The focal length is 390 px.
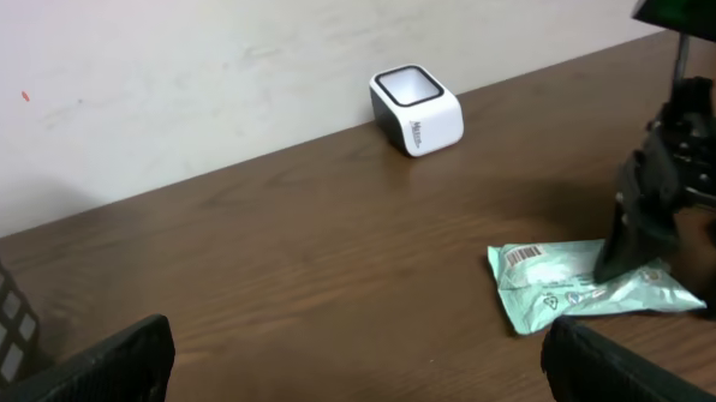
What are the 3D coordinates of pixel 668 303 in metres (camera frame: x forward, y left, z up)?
(0.258, -0.205, -0.068)

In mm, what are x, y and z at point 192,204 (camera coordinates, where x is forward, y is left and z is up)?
(497, 212, -5)

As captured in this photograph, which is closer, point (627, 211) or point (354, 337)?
point (627, 211)

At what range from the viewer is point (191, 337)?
313mm

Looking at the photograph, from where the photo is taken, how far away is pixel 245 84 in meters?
0.536

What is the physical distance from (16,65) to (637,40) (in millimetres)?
993

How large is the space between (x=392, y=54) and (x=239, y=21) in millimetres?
224

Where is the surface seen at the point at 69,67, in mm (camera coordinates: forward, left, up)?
(459, 347, 160)

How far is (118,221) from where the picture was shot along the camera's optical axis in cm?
49.4

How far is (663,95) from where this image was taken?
0.535 meters

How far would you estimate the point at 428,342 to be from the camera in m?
0.276

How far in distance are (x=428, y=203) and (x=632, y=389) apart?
1.156 ft

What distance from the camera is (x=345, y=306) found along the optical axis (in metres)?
0.316

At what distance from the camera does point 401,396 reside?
246 mm

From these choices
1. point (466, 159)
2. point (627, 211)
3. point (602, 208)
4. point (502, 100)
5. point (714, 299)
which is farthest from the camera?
point (502, 100)

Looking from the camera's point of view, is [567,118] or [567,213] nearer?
[567,213]

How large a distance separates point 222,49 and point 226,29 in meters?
0.026

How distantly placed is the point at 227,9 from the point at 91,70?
0.182 m

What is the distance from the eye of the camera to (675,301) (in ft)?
0.841

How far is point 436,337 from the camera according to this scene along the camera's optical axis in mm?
278

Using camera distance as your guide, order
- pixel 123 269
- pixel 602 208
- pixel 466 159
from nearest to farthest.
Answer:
1. pixel 602 208
2. pixel 123 269
3. pixel 466 159

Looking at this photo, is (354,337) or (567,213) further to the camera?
(567,213)

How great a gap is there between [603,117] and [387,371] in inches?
17.83
